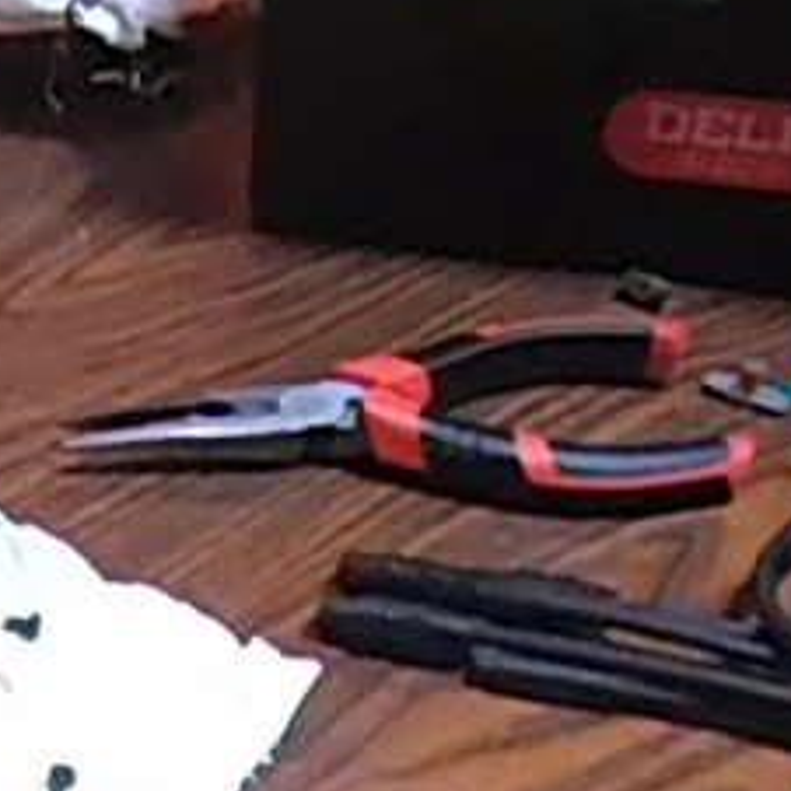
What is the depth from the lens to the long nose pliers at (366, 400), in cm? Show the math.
Opposite edges: (64, 436), (754, 436)
True size across the view ≈ 16.7 cm
Apparent size = 754 − 64 = 690 px
Focal length ≈ 2000 px
Distance from the camera = focal length × true size ÷ apparent size = 2000 × 16.7 ÷ 690 = 48.4 cm
